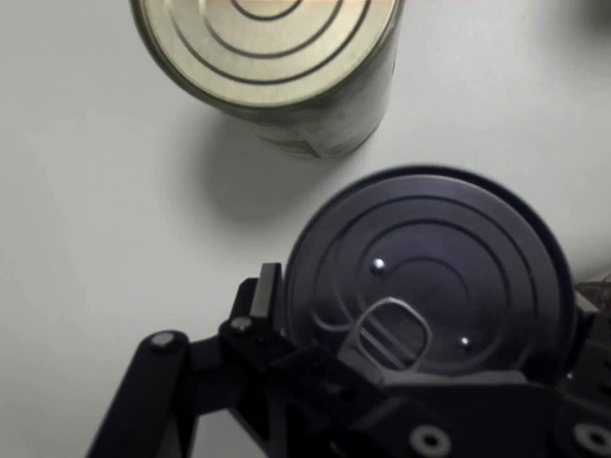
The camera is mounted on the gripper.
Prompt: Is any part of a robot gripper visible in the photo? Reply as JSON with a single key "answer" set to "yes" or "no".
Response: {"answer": "yes"}

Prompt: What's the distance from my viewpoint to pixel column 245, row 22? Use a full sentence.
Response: From the look of it, pixel column 245, row 22 is 0.115 m from the camera.

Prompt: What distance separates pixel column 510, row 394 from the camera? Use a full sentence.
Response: The camera sees pixel column 510, row 394 at a depth of 0.087 m.

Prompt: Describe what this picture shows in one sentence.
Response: A black gripper is positioned around a dark-topped can with a pull tab, while another can with a lighter metallic top stands nearby on a pale surface.

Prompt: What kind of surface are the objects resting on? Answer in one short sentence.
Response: They are on a plain, smooth, whitish surface.

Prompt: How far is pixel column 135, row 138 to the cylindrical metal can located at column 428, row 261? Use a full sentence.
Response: The 3D distance between pixel column 135, row 138 and the cylindrical metal can located at column 428, row 261 comes to 0.169 m.

